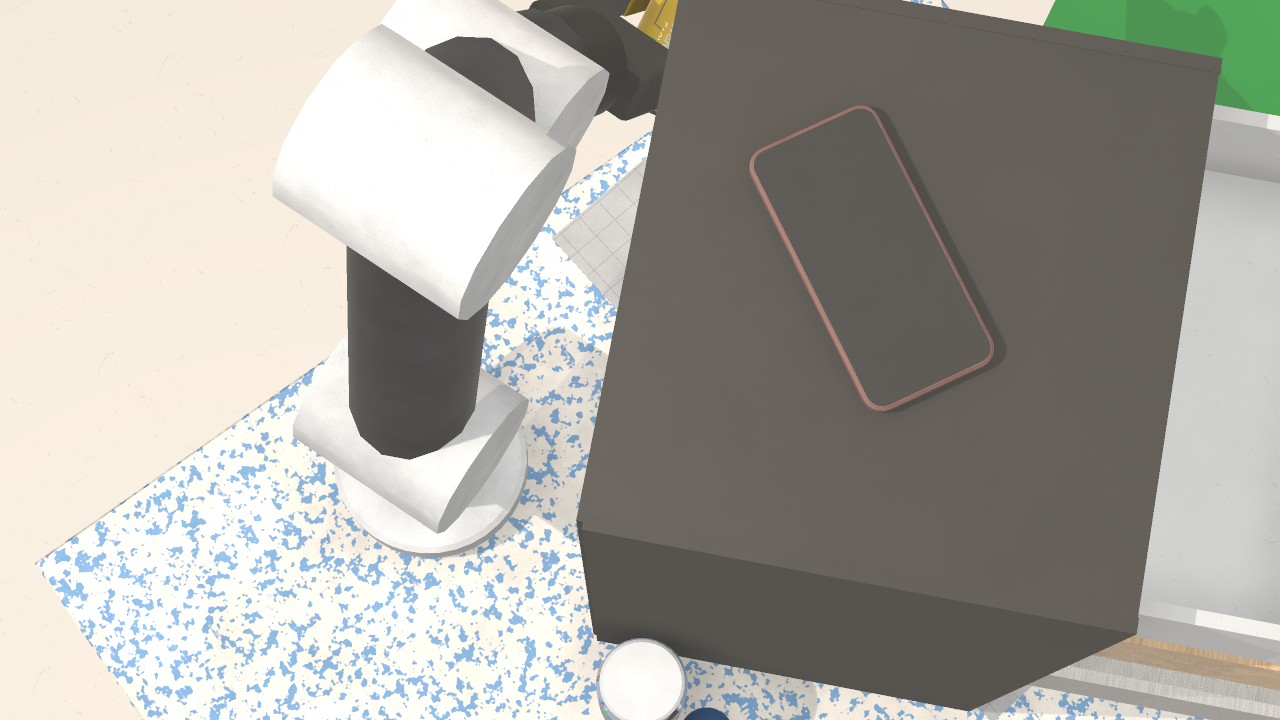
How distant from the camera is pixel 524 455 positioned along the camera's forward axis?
1838 mm

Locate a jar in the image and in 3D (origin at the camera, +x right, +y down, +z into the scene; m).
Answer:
(641, 682), at (0.001, 0.218, 1.686)

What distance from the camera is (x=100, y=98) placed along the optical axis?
2.824m

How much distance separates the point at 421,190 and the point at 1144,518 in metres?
0.397

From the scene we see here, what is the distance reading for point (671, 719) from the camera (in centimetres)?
170.1

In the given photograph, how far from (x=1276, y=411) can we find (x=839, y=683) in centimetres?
52.5

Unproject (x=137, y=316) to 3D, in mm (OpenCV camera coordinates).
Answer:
(-560, -48, 2773)

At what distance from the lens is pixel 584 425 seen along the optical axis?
1.876 meters

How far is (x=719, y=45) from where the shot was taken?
1.289 m

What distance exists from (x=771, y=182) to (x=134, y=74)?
5.599ft

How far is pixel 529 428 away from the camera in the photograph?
1.876 m

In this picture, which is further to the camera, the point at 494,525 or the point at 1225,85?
the point at 1225,85

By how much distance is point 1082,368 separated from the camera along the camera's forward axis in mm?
1255

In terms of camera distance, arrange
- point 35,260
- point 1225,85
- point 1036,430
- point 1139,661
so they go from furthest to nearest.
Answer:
point 35,260 > point 1225,85 > point 1139,661 > point 1036,430

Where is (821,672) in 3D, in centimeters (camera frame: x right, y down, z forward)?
(12.8, 22.0, 175.1)

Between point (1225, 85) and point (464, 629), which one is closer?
point (464, 629)

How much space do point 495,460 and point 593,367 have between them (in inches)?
7.77

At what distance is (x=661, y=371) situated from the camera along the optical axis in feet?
4.115
